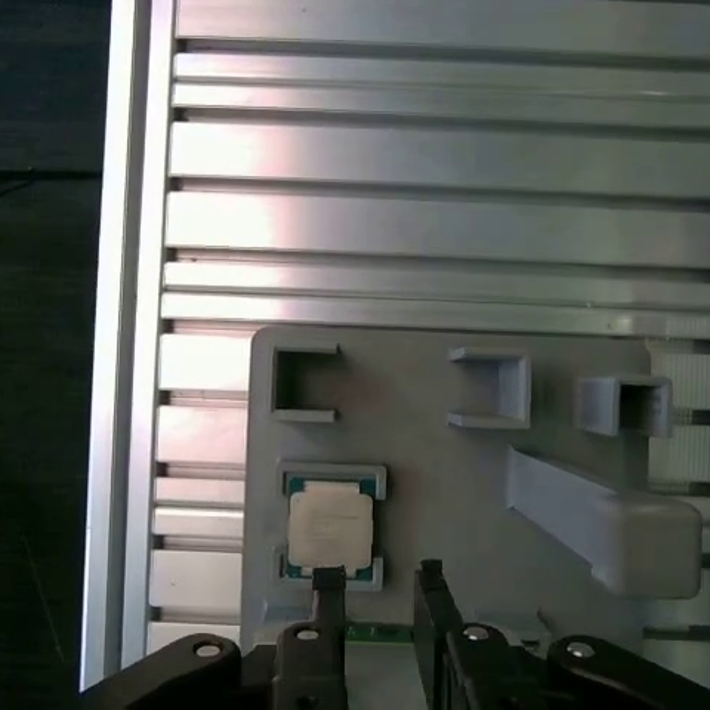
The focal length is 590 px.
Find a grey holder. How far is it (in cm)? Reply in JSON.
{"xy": [616, 406], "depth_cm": 27.8}
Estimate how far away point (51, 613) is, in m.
1.159
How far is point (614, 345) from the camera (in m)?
0.320
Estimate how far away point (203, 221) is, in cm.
32.9
